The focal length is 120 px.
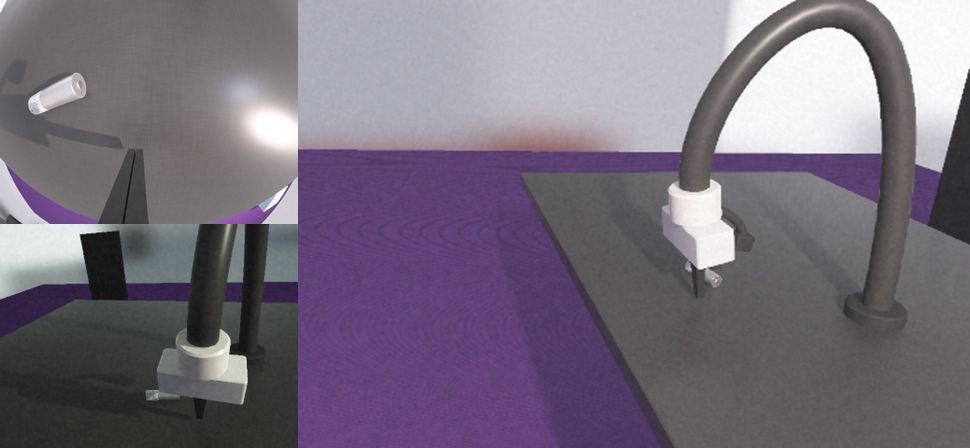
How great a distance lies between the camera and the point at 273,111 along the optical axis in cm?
8.5

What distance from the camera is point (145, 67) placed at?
8.7 cm

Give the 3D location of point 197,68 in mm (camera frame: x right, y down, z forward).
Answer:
(39, -35, 85)

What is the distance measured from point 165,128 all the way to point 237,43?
0.108 meters

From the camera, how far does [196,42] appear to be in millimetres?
81

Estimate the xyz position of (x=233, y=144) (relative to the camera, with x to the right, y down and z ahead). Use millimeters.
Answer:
(83, 33, 93)

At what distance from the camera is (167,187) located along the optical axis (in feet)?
0.337

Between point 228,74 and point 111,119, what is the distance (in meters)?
0.108

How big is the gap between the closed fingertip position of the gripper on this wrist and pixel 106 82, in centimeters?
6.2

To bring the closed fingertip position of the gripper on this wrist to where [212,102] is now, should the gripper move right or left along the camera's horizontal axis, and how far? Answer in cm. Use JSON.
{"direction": "right", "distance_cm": 6.3}

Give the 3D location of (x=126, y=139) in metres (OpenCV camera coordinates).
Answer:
(-0.019, 0.023, 0.096)

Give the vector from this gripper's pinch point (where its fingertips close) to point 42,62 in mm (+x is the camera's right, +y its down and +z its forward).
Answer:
(-113, -89, 1)

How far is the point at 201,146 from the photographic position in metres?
0.094

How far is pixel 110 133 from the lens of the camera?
0.096 metres

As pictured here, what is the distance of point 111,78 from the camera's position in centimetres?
8.9

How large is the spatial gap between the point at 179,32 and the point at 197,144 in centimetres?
9.6

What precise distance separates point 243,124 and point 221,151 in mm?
34

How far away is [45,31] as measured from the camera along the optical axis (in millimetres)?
82

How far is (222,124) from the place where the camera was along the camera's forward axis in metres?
0.091

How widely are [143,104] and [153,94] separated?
0.011 meters

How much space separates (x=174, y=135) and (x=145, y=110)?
1.23 inches
